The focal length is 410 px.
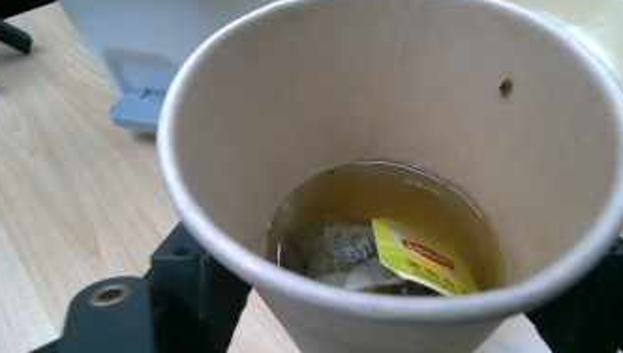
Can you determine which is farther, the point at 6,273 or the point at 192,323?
the point at 6,273

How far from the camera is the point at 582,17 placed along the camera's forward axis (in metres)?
0.210

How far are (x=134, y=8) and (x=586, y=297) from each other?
299 millimetres

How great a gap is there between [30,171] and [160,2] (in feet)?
0.616

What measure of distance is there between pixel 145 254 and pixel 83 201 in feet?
0.263

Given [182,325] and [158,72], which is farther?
[158,72]

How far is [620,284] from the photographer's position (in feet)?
0.209

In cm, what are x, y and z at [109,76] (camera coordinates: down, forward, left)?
(-8.4, 35.3, 16.8)

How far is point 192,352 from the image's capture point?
0.073 m

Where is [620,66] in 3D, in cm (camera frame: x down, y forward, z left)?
(-5.1, 17.7, -14.3)

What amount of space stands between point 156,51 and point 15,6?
1326 mm

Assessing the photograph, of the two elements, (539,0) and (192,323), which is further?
(539,0)

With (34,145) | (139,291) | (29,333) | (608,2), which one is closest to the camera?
(139,291)

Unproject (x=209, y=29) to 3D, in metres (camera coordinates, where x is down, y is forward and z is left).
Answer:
(-0.102, 0.288, 0.070)

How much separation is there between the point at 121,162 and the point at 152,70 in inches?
3.12

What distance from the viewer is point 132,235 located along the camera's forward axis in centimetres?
29.0

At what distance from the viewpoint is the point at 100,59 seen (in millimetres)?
341

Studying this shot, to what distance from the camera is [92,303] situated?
0.065m

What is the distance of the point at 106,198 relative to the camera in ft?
1.042

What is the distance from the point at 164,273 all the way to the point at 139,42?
0.907 ft

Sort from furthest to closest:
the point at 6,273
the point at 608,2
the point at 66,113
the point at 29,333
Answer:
the point at 66,113 > the point at 6,273 > the point at 29,333 > the point at 608,2

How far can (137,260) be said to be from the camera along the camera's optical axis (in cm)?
27.4

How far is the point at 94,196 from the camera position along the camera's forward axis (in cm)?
32.0
